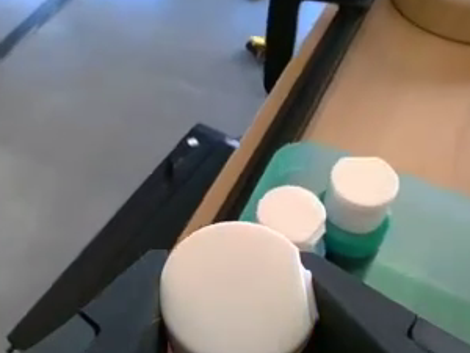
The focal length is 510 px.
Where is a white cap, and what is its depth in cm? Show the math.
Pixel: (362, 189)
Edge pixels: (347, 231), (372, 157)
Size in the image = sqrt((372 - 347)^2 + (231 - 157)^2) = 78 px
Real size ≈ 3.3 cm
Depth = focal length * real size / size in the image = 510 * 3.3 / 78 = 21.6 cm
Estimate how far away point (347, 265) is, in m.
0.233
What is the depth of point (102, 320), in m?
0.072
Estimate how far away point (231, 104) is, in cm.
159.3
